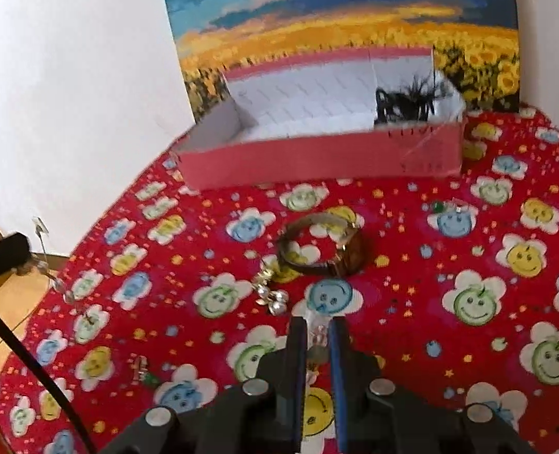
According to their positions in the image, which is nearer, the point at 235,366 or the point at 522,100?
the point at 235,366

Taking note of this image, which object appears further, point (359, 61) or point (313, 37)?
point (313, 37)

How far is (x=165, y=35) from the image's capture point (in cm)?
46.7

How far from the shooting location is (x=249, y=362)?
164 millimetres

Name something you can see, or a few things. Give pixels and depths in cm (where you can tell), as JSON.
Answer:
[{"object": "clear bead bracelet", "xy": [317, 342]}, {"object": "box", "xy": [325, 159], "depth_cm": 26.4}]

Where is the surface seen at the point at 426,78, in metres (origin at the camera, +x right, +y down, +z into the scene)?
(0.171, -0.182, 0.324)

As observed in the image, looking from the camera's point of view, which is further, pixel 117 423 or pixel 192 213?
pixel 192 213

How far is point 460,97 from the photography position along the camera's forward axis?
25.7cm

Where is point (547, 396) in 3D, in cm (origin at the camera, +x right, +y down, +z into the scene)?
(12.7, 8.1, 9.5)

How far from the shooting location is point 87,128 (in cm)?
66.3

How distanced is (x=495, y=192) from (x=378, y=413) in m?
0.223

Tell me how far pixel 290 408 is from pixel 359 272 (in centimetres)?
13.9

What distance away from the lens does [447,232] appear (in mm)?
199

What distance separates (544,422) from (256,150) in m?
0.283

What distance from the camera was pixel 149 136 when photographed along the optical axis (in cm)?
62.5

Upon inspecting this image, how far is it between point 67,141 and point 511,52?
3.219 ft

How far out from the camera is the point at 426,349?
0.462 ft

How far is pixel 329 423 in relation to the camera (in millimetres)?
126
